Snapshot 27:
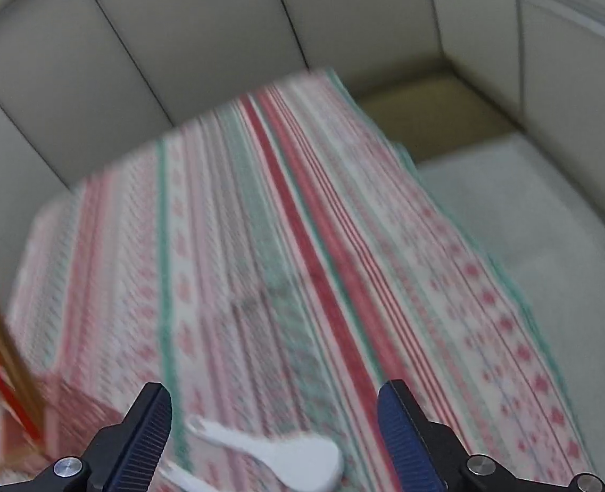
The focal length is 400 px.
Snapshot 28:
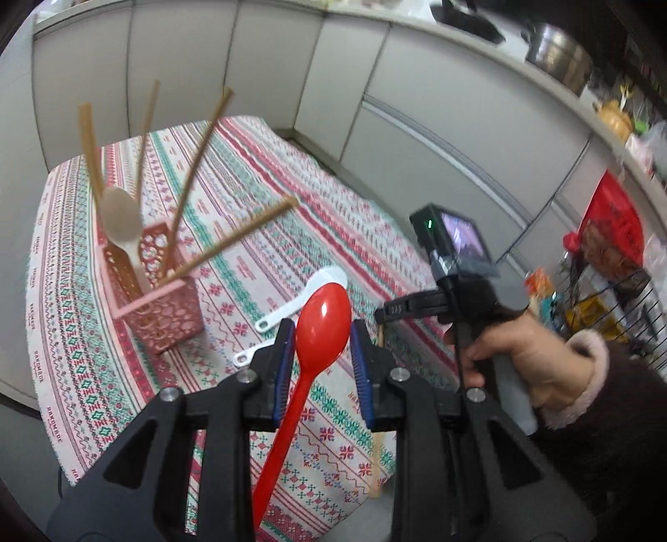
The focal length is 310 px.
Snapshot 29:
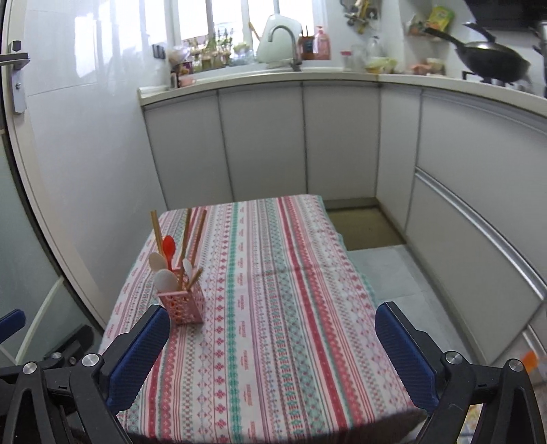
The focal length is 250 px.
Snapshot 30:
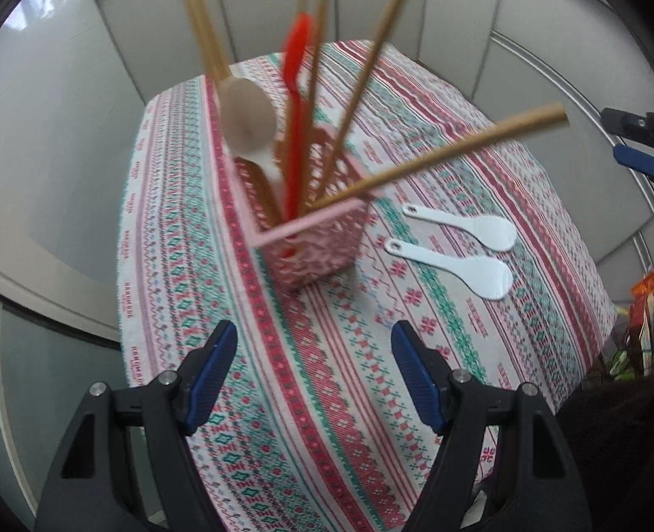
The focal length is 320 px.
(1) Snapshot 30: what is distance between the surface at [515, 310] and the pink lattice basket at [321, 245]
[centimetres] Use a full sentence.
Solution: The direct distance between the surface at [515, 310] and the pink lattice basket at [321, 245] works out to 21 cm.
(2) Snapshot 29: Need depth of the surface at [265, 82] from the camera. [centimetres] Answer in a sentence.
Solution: The distance from the camera to the surface at [265, 82] comes out to 105 cm.
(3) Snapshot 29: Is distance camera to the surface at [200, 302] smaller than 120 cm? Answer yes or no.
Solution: yes
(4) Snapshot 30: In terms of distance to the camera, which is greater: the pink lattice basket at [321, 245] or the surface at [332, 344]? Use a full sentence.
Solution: For the pink lattice basket at [321, 245] versus the surface at [332, 344], the deeper object is the surface at [332, 344].
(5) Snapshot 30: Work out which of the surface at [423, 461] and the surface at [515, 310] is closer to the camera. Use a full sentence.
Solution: Of the surface at [515, 310] and the surface at [423, 461], the one nearer the lens is the surface at [423, 461].
